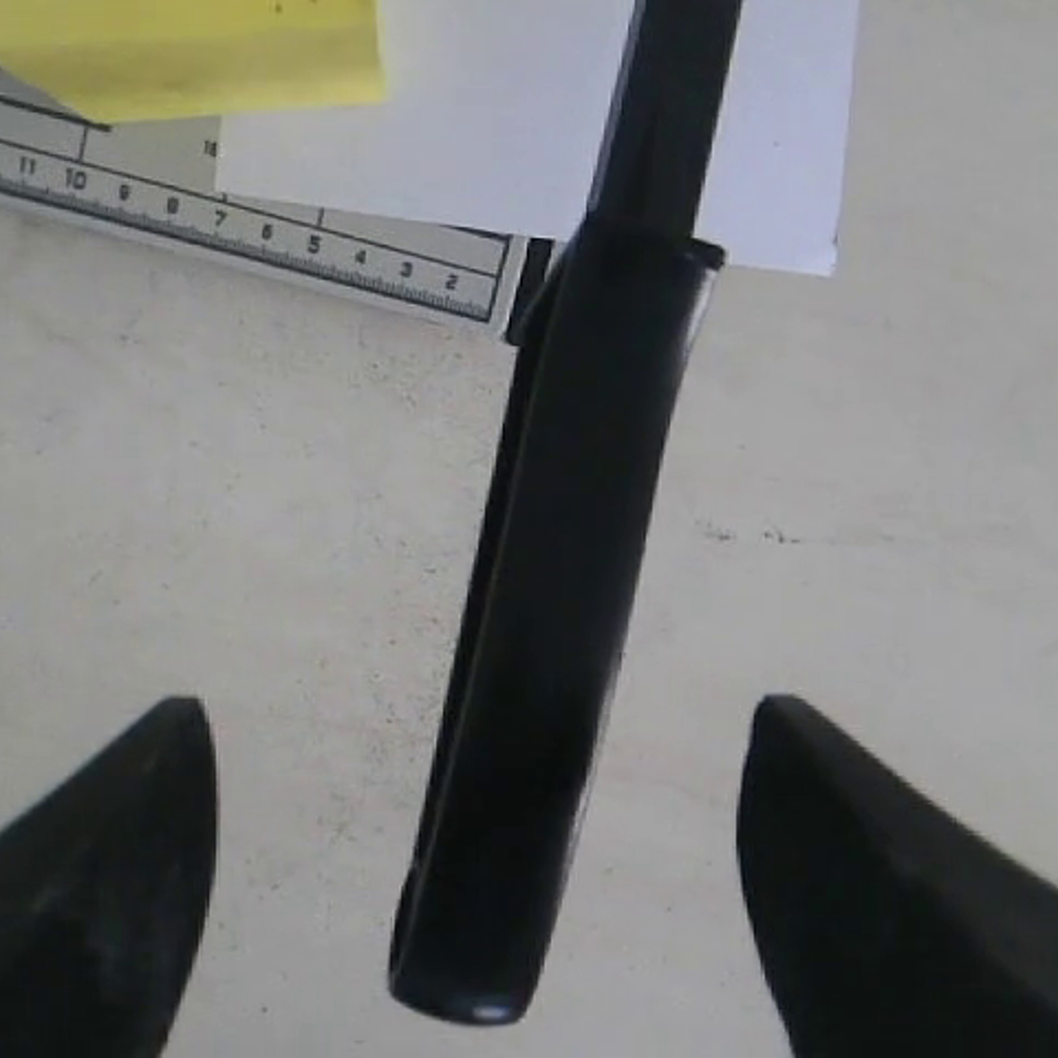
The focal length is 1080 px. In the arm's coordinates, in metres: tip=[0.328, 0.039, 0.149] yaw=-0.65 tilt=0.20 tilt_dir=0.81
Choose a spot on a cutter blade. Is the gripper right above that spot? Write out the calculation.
Cutter blade: at (547, 664)
Going straight down, the gripper lands at: (483, 770)
Error right in the image ~ 0.004 m
Error up in the image ~ 0.019 m
Image right, in the arm's axes = (cos(yaw), sin(yaw)) = (cos(-0.65), sin(-0.65)) = (0.796, -0.605)
Image up, in the arm's axes = (-sin(yaw), cos(yaw)) = (0.605, 0.796)
Move = error right * image right + error up * image up = 0.004 * (0.796, -0.605) + 0.019 * (0.605, 0.796) = (0.015, 0.013) m
Target = tip + move = (0.328, 0.039) + (0.015, 0.013) = (0.343, 0.052) m
Length of the move = sqrt(0.015**2 + 0.013**2) = 0.01985 m
Lined up (within 0.02 m)? 0.01985 < 0.02, so yes
